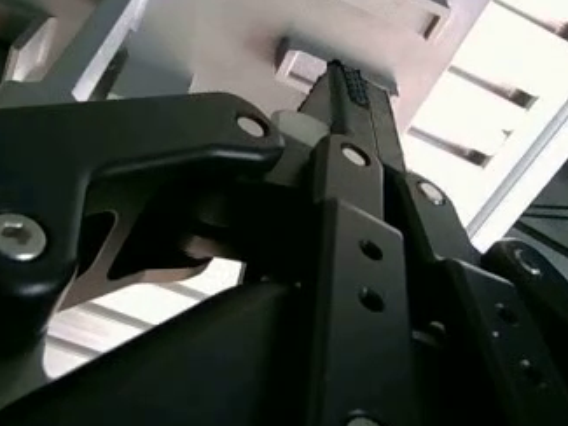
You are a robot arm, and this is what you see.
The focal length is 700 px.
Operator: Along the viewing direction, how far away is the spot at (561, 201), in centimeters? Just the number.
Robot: 141.1
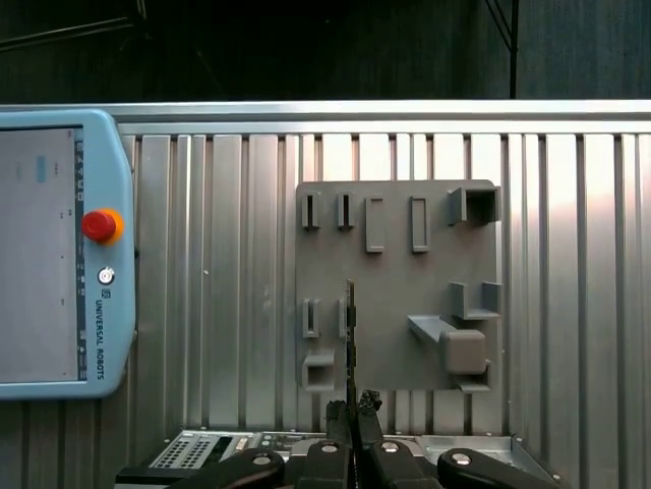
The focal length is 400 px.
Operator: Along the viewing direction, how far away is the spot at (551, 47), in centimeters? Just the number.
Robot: 125.7
